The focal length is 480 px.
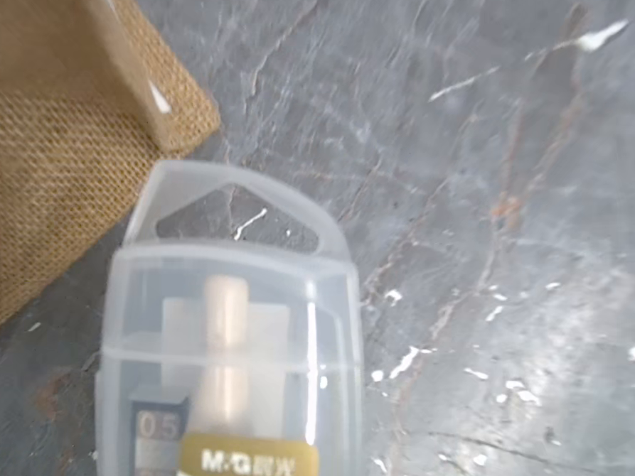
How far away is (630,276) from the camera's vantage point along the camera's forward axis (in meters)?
0.189

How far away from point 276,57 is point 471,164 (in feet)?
0.260

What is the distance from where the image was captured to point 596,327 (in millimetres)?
185

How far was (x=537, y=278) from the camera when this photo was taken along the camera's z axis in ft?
0.610

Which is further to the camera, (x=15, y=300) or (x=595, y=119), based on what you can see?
(x=595, y=119)

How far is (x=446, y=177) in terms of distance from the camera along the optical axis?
188 millimetres

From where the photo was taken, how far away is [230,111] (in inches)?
7.24

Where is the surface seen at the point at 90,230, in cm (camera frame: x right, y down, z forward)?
(-8.1, -0.3, 16.0)

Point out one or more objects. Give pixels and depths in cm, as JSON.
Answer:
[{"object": "table", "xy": [580, 256], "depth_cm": 18.8}]

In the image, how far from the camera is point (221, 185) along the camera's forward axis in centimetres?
18.0

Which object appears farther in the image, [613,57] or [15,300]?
[613,57]

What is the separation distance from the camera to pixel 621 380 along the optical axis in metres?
0.184

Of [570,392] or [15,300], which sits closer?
[15,300]

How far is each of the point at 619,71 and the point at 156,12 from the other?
165mm

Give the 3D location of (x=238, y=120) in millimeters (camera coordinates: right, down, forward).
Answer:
(-31, -40, 184)

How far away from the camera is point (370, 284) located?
0.591 feet

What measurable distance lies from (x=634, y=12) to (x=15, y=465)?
271mm

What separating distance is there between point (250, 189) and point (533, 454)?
13.4cm
